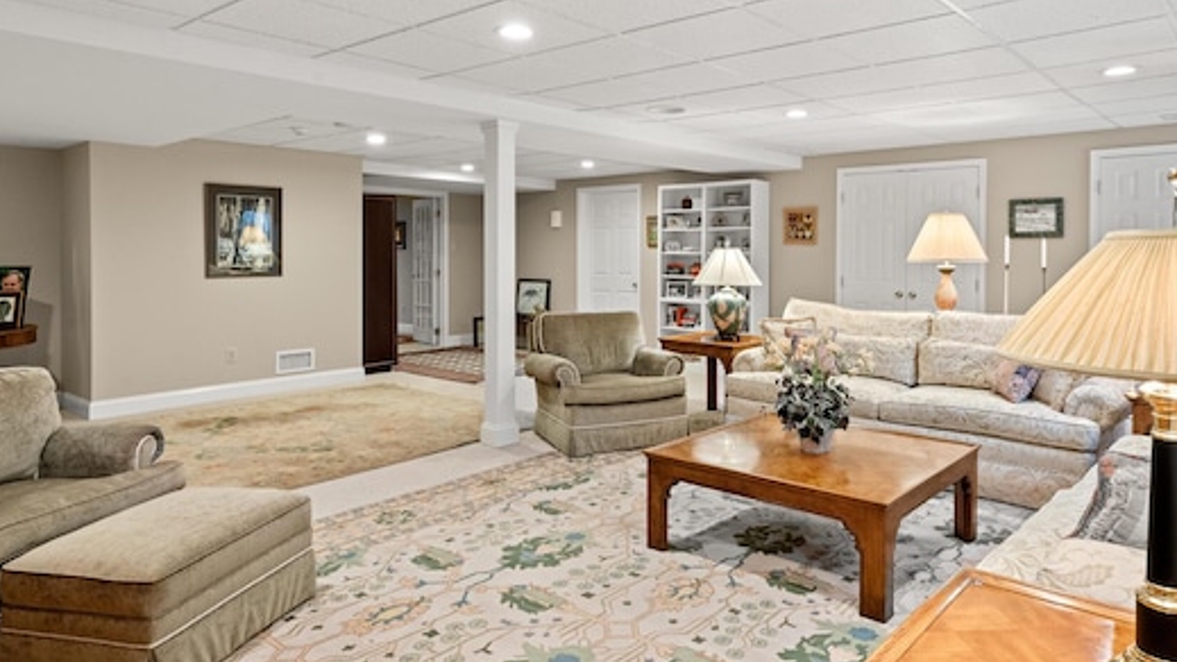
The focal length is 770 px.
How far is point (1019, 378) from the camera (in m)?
4.436
